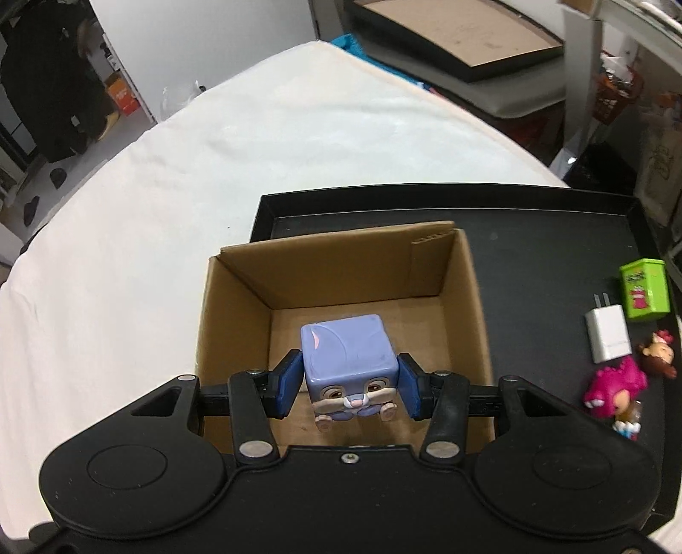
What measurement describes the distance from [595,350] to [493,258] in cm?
12.5

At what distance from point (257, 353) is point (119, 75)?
199.6 centimetres

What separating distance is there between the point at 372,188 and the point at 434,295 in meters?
0.10

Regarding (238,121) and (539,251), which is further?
(238,121)

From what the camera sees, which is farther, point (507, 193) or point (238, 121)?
point (238, 121)

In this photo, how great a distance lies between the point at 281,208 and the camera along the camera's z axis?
28.9 centimetres

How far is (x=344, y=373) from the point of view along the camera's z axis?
11.8cm

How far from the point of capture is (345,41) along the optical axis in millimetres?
467

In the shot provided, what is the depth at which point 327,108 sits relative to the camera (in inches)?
14.98

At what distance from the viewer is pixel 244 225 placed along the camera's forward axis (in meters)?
0.31

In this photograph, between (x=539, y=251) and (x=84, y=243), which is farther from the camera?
(x=84, y=243)

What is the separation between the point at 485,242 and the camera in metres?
0.26

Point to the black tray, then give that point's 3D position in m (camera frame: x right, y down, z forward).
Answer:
(554, 230), at (0.197, -0.049, 0.258)

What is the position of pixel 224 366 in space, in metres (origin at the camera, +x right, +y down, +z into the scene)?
(-0.074, 0.050, 0.173)

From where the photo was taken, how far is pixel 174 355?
0.26 meters

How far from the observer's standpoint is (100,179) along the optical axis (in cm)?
41.5

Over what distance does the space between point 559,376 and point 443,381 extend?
192 millimetres

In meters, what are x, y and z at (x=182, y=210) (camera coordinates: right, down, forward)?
(-0.202, -0.086, 0.340)
